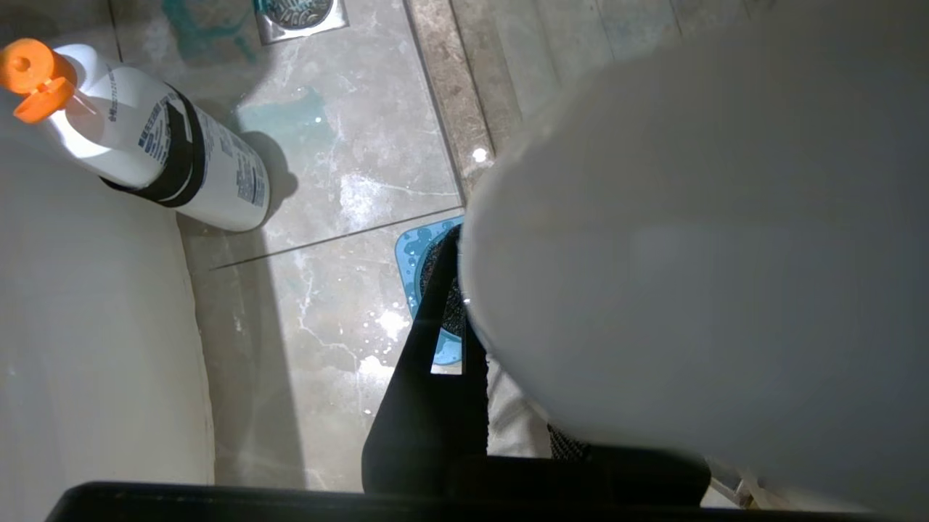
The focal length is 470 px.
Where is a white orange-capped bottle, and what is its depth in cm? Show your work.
Location: (174, 151)
Opposite edges: (107, 184), (159, 80)
Size in pixels = √((159 − 107)² + (184 − 80)²) = 116 px
Physical size ≈ 8.1 cm
Distance from the camera = focal length × physical size / size in pixels = 470 × 8.1 / 116 = 32.8 cm
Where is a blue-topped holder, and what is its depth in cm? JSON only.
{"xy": [409, 254], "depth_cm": 33.3}
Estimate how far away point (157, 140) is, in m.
0.318
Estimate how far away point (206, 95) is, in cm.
52.2
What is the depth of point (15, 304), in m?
0.294
